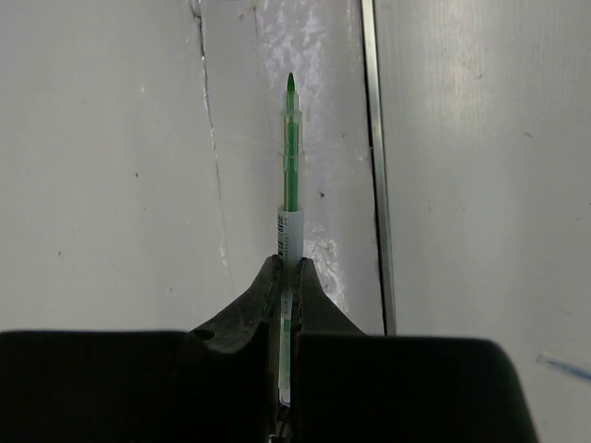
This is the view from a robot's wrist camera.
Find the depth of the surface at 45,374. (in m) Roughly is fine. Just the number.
0.03
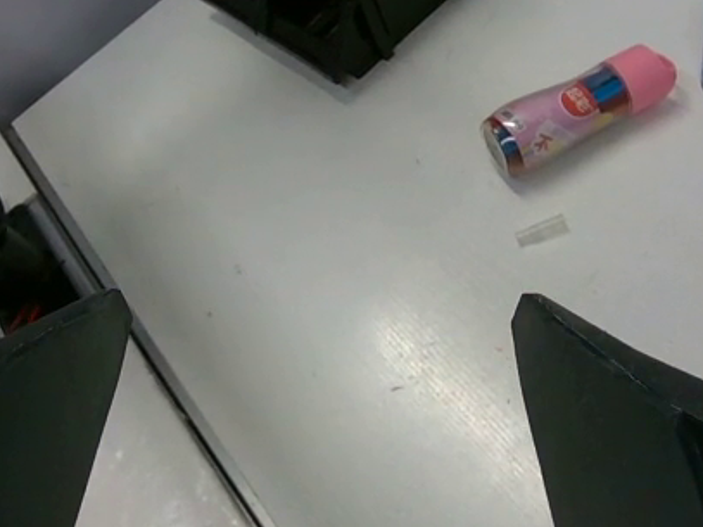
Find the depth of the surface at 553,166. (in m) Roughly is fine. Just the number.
0.47
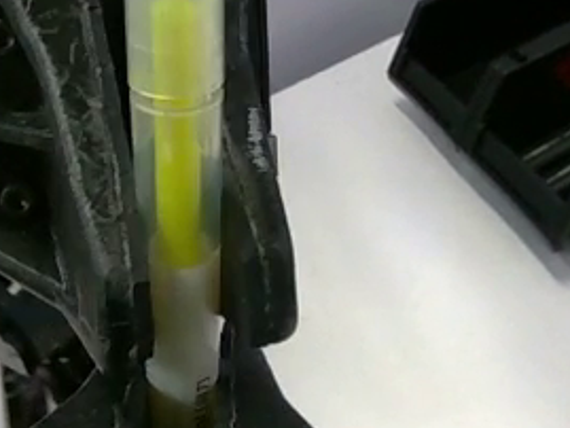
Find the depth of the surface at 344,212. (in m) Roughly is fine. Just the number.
0.64
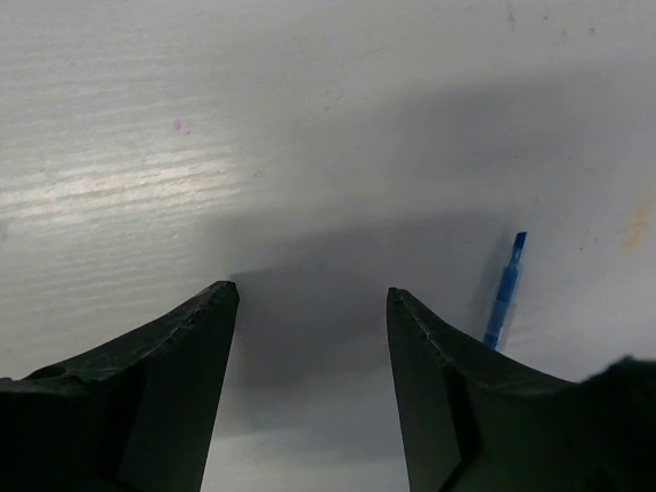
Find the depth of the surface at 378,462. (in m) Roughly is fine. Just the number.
0.17
